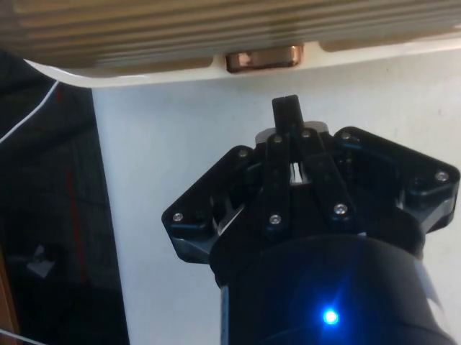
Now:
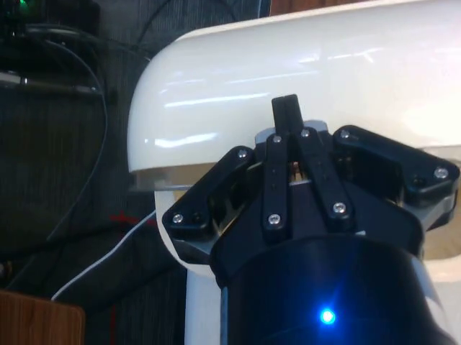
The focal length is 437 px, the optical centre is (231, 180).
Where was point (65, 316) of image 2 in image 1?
out of view
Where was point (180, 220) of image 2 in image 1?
moved
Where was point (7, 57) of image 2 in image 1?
out of view
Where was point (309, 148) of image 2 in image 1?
moved
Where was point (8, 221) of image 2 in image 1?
out of view
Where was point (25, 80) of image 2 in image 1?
out of view
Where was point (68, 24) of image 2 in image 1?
out of view
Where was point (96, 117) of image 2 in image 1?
out of view
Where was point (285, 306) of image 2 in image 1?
on the gripper
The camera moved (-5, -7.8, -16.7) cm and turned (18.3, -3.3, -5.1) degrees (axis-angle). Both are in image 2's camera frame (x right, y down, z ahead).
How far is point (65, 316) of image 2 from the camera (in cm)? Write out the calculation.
Same point in image 1: out of view, so can't triangulate
Depth by eye ~ 72.6 cm
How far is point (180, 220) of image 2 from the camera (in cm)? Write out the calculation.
Same point in image 1: it moved, so can't triangulate
Depth by eye ~ 15.9 cm
